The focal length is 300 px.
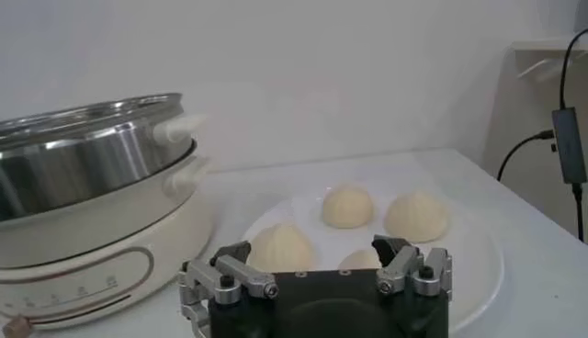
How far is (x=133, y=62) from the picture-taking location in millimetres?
661

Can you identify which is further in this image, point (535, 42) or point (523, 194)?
point (523, 194)

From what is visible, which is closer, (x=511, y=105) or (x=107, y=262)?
(x=107, y=262)

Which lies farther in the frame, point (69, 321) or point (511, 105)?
point (511, 105)

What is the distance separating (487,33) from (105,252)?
0.753 metres

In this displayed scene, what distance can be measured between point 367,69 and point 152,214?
0.508 metres

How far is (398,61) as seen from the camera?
634mm

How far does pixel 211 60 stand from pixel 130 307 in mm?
503

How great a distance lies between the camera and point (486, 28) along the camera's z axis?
0.599 m

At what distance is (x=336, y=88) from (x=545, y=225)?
0.442 meters

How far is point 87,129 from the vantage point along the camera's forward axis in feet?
1.003

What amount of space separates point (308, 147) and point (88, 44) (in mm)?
532

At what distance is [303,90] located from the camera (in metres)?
0.671

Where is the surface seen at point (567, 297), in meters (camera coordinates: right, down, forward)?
(0.260, 0.117, 0.288)

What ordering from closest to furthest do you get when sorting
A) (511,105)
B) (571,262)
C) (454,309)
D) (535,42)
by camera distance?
(454,309) → (571,262) → (535,42) → (511,105)

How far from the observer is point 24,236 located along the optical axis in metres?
0.308

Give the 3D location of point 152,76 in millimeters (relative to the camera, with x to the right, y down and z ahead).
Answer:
(-319, -218, 669)

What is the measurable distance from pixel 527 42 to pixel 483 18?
93 millimetres

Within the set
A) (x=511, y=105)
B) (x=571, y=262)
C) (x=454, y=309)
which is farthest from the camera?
(x=511, y=105)

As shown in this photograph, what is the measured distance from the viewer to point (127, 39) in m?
0.643

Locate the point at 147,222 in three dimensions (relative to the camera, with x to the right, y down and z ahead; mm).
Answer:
(-179, 57, 361)

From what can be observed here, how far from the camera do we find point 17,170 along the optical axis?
0.930 feet

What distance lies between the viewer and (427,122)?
2.247ft
